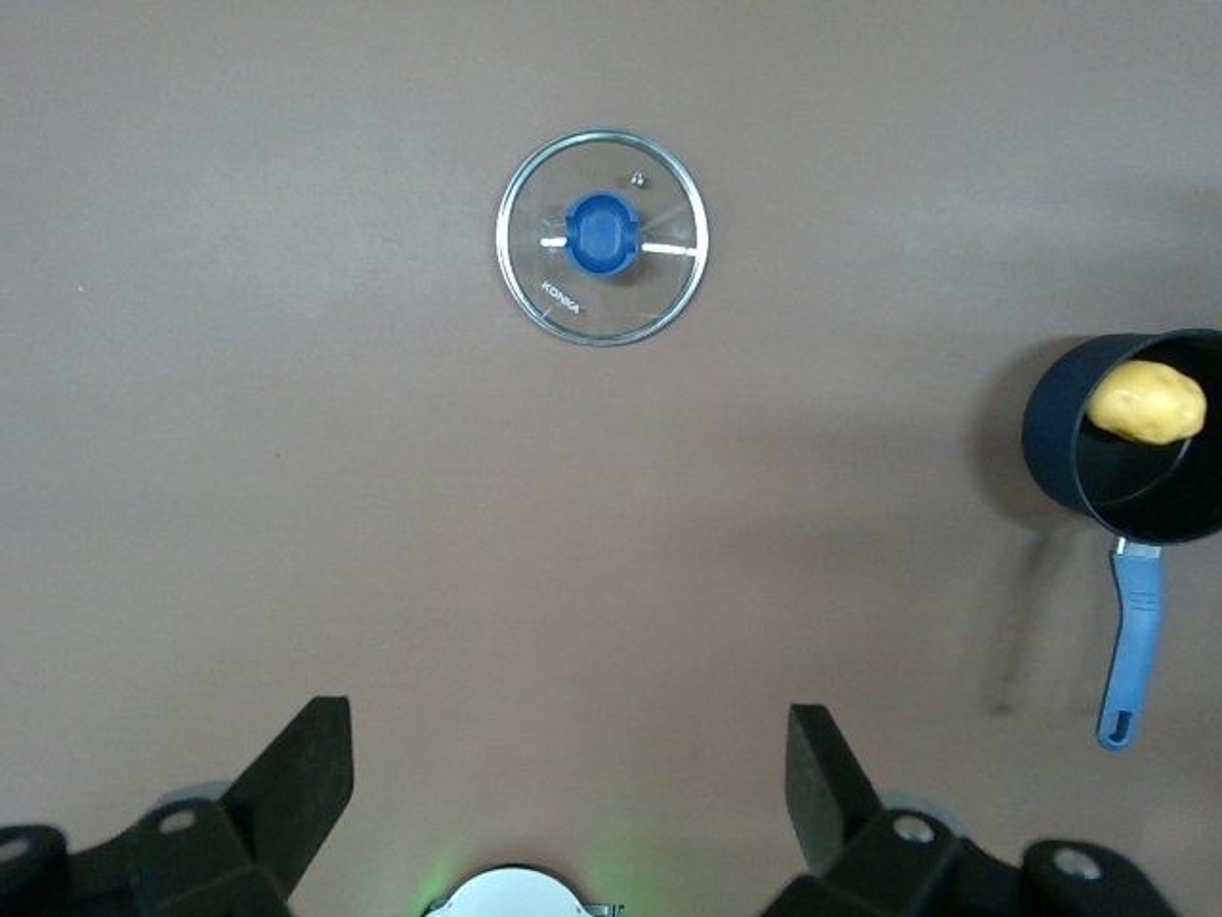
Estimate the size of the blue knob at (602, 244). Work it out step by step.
True span ≈ 6.1 cm
Opposite edges: (602, 191), (602, 276)
Span in pixels = 276 - 191 = 85 px
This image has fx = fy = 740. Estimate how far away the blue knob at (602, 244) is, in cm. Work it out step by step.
Distance = focal length × true span / span in pixels = 740 × 6.1 / 85 = 53.1 cm
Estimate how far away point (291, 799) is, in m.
0.12
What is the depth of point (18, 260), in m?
0.60
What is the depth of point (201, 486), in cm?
64.2
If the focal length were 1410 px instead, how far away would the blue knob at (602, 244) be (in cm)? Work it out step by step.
Distance = focal length × true span / span in pixels = 1410 × 6.1 / 85 = 101.2 cm
